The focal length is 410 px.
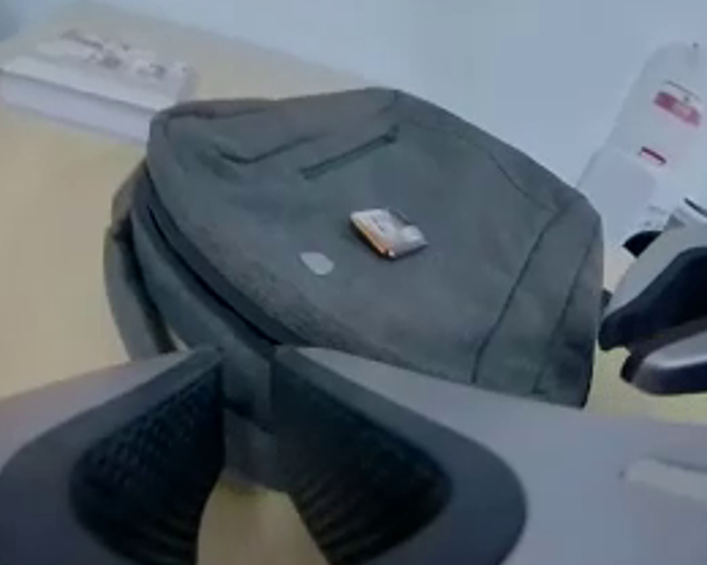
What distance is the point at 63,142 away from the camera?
0.856 feet

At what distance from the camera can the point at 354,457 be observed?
0.088m

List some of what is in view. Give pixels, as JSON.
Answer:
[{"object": "backpack", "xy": [357, 232]}]

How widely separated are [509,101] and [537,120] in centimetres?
15.8

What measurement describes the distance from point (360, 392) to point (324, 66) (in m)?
0.997

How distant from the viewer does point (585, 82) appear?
4.177 ft

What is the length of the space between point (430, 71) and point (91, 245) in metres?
1.066

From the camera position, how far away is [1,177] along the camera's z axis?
8.08 inches

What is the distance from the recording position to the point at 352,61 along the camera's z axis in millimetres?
949

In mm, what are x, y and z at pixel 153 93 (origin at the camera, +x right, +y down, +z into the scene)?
(-182, -171, 320)

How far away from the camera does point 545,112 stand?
1.294 metres

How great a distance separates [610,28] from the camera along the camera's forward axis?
1.157 metres

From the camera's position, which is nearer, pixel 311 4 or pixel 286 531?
pixel 286 531

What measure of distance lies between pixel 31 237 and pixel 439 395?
9.11 inches

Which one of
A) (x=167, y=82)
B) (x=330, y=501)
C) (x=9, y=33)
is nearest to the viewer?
(x=330, y=501)

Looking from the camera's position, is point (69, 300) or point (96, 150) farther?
point (96, 150)

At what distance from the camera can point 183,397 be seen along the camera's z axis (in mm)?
91

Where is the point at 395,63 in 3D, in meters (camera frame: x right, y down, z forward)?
(0.134, -0.560, 0.993)
